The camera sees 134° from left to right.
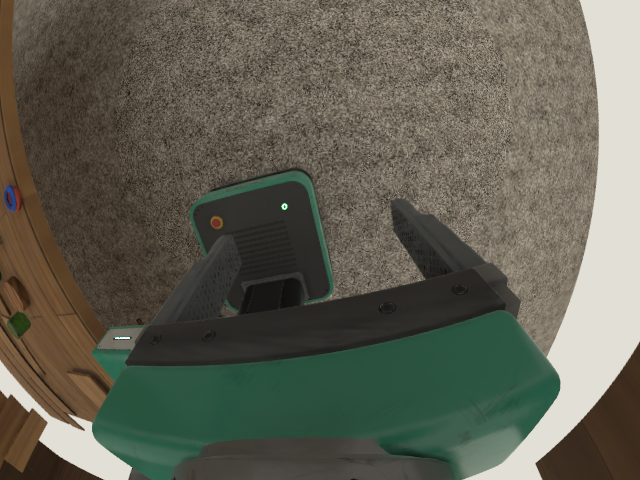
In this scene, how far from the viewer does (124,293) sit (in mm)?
1379

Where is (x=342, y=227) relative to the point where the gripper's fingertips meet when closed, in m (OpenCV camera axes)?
(0.107, -0.052, 1.046)

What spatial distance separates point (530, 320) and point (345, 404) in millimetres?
2287

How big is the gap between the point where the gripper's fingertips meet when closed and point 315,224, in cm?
76.7

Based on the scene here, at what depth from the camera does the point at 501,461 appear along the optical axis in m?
0.05

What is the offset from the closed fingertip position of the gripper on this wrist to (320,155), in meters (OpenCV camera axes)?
(0.007, -0.345, 0.908)

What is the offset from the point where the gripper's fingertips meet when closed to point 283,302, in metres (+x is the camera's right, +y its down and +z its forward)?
(-0.116, 0.213, 0.701)

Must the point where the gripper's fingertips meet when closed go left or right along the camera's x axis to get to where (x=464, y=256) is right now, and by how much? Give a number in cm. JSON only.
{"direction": "right", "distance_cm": 6.2}

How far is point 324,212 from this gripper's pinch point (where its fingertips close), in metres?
1.02

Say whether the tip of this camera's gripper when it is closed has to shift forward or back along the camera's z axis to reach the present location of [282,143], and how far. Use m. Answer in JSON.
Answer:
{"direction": "forward", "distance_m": 0.883}

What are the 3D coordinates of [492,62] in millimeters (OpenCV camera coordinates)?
(799, -822, 896)

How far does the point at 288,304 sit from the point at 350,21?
1117 millimetres

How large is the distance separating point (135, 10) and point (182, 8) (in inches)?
10.84

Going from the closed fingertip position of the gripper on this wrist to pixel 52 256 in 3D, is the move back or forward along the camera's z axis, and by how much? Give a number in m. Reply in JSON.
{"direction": "forward", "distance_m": 0.274}

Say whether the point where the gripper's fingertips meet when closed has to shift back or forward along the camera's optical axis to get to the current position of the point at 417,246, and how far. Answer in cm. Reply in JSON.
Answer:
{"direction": "back", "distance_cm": 5.4}

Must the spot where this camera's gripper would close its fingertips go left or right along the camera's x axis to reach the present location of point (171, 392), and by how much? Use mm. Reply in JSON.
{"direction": "left", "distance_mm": 30}

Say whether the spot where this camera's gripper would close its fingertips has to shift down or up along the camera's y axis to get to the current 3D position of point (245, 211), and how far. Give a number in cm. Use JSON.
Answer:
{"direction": "up", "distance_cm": 9.4}

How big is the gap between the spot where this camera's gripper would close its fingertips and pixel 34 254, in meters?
0.78

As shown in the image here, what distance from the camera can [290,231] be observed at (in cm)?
95.9

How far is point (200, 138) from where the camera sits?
1041 mm
